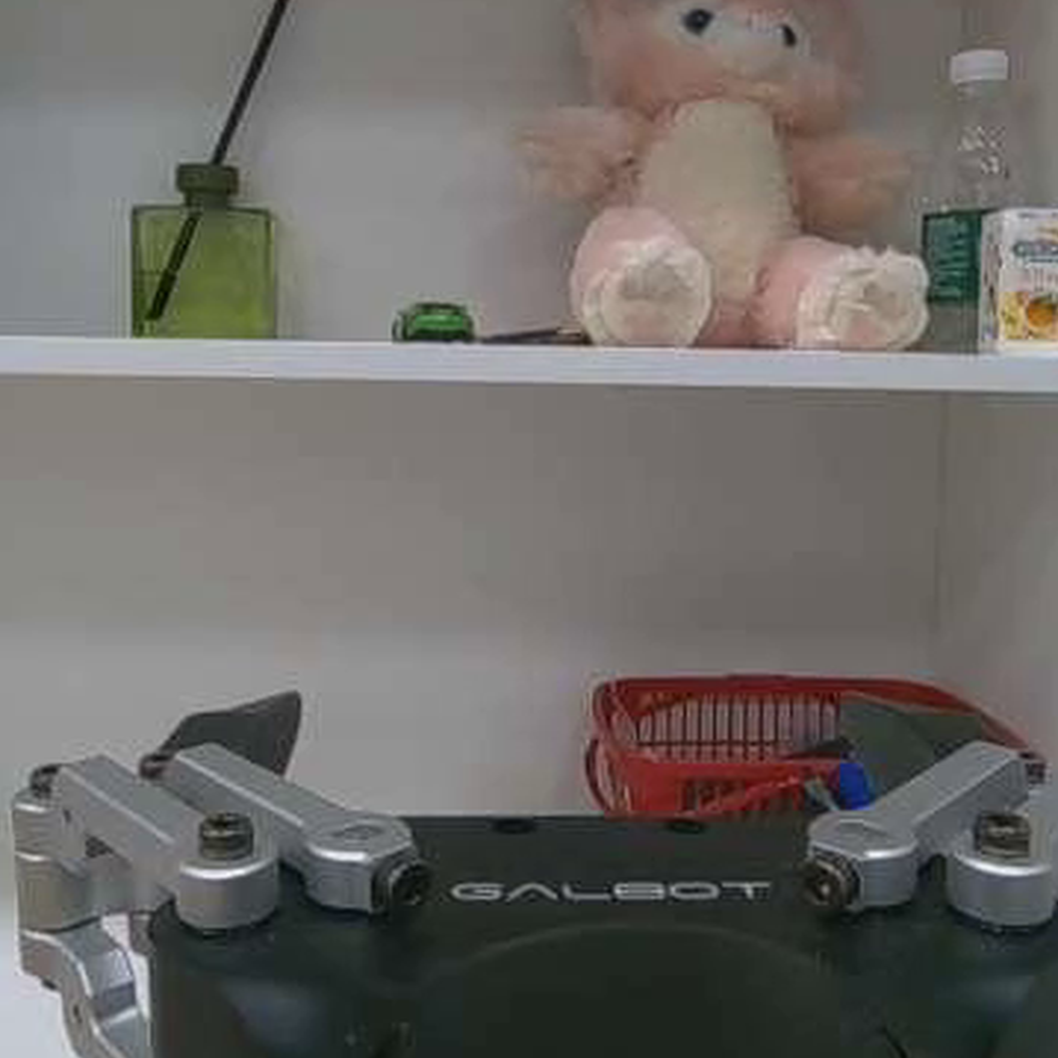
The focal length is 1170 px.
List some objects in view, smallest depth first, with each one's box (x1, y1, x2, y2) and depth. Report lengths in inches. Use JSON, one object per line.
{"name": "green toy car", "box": [392, 301, 477, 342], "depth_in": 24.7}
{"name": "clear plastic bottle", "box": [919, 50, 1029, 354], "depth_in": 26.2}
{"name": "green glass bottle", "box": [130, 162, 277, 339], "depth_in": 29.7}
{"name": "red plastic basket", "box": [586, 675, 1026, 819], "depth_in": 31.8}

